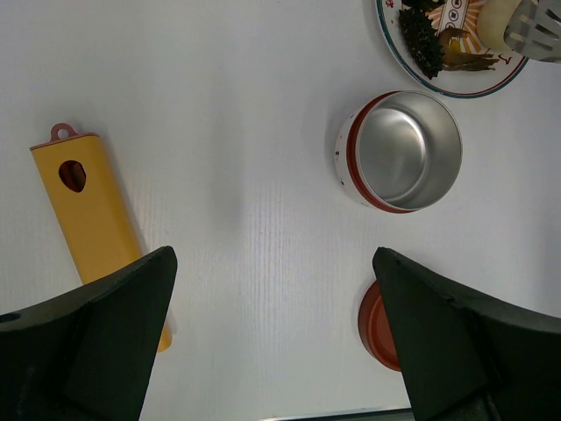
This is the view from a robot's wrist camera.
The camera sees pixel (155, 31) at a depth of three hundred eight millimetres.
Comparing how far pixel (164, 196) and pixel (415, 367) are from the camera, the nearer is pixel (415, 367).
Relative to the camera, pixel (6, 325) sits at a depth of sixty-seven millimetres.
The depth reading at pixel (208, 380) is three hundred forty-one millimetres.
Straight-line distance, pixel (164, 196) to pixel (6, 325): two hundred sixty-two millimetres.
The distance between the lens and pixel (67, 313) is seventy-seven millimetres.
